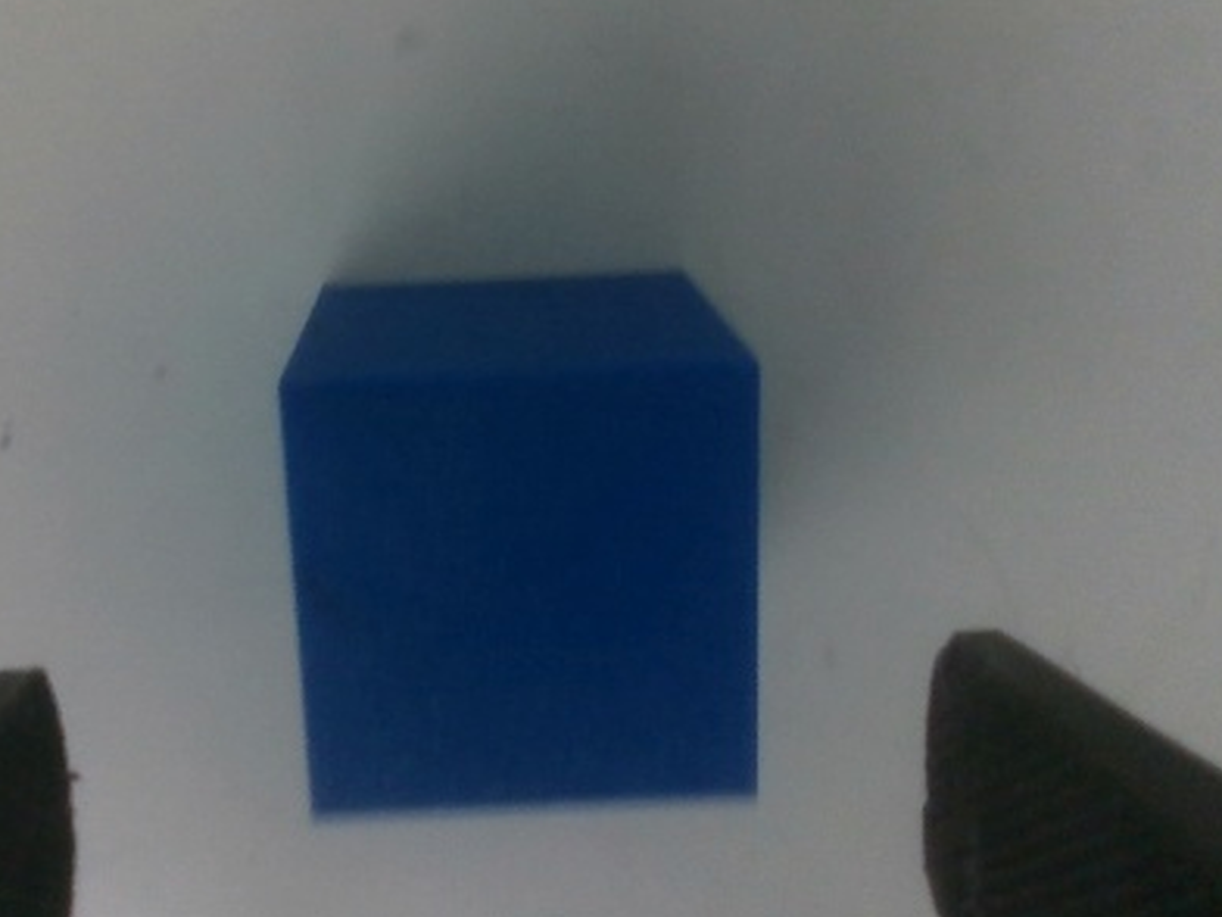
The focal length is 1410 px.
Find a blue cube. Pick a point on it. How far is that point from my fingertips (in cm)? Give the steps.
Where the fingertips would meet: pixel (524, 744), depth ~ 11.9 cm
Blue cube: pixel (515, 413), depth ~ 14.0 cm
Forward = object depth - fingertip depth = 14.0 - 11.9 = 2.1 cm
Right of the fingertips ~ 0.0 cm
Down from the fingertips ~ -2.8 cm
Straight-line distance = sqrt(forward**2 + right**2 + down**2) = sqrt(2.1**2 + 0.0**2 + (-2.8)**2) = 3.5 cm
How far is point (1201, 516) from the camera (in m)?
0.199
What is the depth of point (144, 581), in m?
0.199
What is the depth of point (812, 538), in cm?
19.9
